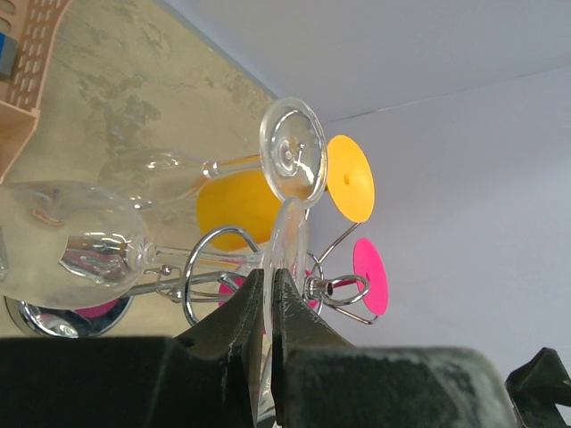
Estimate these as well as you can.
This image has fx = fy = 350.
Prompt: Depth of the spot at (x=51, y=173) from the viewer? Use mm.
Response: 408 mm.

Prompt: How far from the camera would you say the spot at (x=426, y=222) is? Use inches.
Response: 33.4 in.

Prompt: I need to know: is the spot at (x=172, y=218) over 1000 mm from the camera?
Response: No.

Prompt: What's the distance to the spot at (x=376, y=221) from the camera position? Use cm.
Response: 91.2 cm.

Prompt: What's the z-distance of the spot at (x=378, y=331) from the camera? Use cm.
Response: 86.0 cm.

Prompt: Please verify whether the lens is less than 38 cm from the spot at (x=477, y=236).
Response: No.

